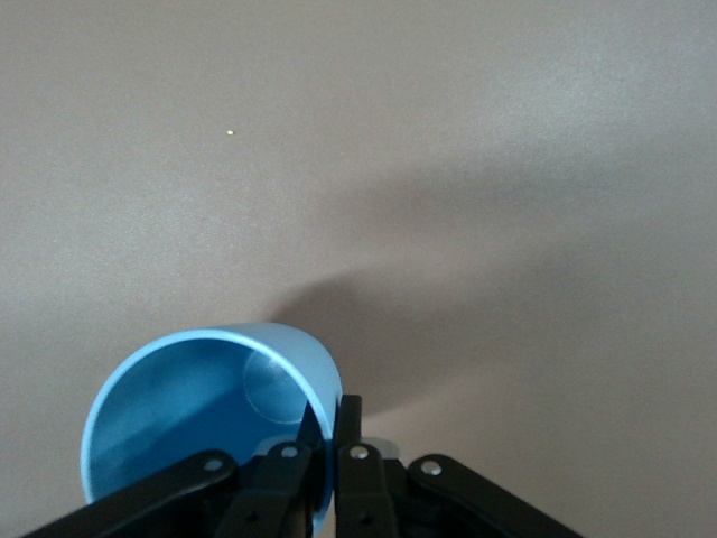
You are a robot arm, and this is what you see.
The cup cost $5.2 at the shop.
Is point (253, 373) at a shallower depth than the small light-blue cup at (203, 414)? (Y/N)
=> N
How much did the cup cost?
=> It cost $5.2.
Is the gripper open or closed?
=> The gripper is closed, with its fingers pinching the side of the cup.
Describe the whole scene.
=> A black gripper at the bottom of the photo holds a light-blue cup by its side, with the open end facing the camera. Behind it is a plain, greyish surface with soft shadows and a bright sheen. A tiny yellowish speck sits on the surface toward the upper left.
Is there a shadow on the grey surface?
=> Yes, there is.
